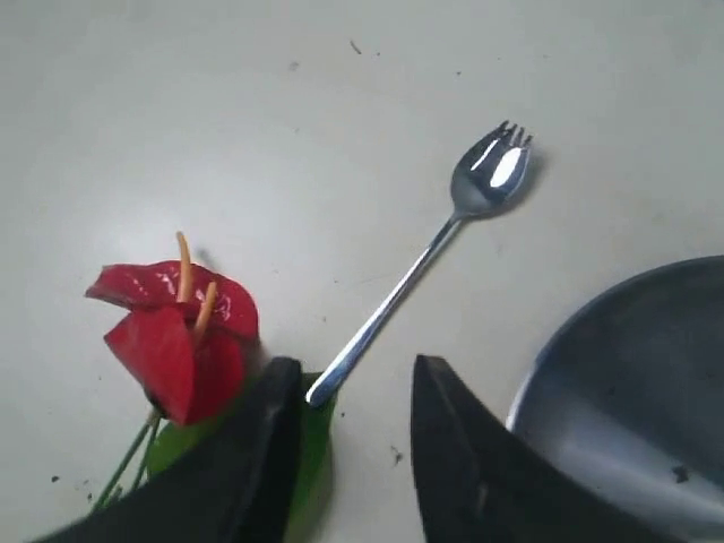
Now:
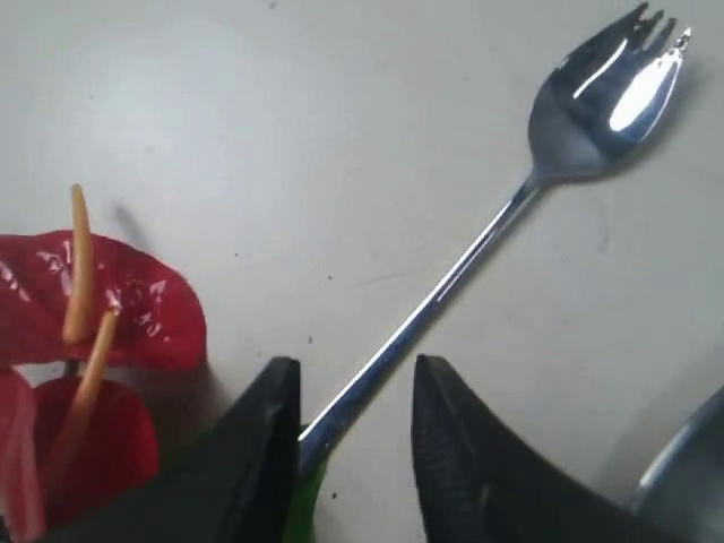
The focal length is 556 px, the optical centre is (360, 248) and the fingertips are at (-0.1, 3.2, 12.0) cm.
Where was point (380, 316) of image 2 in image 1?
[368, 301]
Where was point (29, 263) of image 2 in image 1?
[150, 276]
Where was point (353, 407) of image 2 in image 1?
[353, 358]
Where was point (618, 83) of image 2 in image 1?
[495, 161]
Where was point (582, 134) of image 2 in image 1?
[477, 189]
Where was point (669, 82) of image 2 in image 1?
[524, 160]
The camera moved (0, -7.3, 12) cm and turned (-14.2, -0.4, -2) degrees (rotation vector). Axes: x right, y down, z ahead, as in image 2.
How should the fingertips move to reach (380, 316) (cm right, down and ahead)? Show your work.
Match in image 1: (368, 301)
Lens distortion: small
With the camera's turn undone = (368, 301) rotated by (14.2, 0.4, 2) degrees = (373, 163)
Shift in y = 163 − 316 = -153 px
Pixels from centre = 163 − 248 = -85 px
Depth = (focal length × move down − pixels from centre × move ahead) / shift = (556 × (-7.3) − (-85) × 12) / (-153) = (-4058.8 − (-1020)) / (-153) = -3038.8 / (-153) = 19.9 cm
Right of the camera = (x − centre x) × depth / focal length = (380 − 360) × 19.9 / 556 = 0.7 cm
Down from the camera = (y − centre y) × depth / focal length = (316 − 248) × 19.9 / 556 = 2.4 cm
Offset = (right, down, depth) − fingertips = (0.7, 2.4, 19.9) − (-0.1, 3.2, 12.0) = (0.8, -0.8, 7.9) cm
Would the fingertips close on that exact spot? no
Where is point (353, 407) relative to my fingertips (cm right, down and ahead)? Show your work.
Match in image 1: (353, 358)
Lens distortion: small
With the camera's turn undone = (353, 358) rotated by (14.2, 0.4, 2) degrees = (356, 219)
Shift in y = 219 − 407 = -188 px
Pixels from centre = 219 − 248 = -29 px
Depth = (focal length × move down − pixels from centre × move ahead) / shift = (556 × (-7.3) − (-29) × 12) / (-188) = (-4058.8 − (-348)) / (-188) = -3710.8 / (-188) = 19.7 cm
Right of the camera = (x − centre x) × depth / focal length = (353 − 360) × 19.7 / 556 = -0.2 cm
Down from the camera = (y − centre y) × depth / focal length = (407 − 248) × 19.7 / 556 = 5.6 cm
Offset = (right, down, depth) − fingertips = (-0.2, 5.6, 19.7) − (-0.1, 3.2, 12.0) = (-0.1, 2.4, 7.7) cm
Would the fingertips close on that exact spot? no
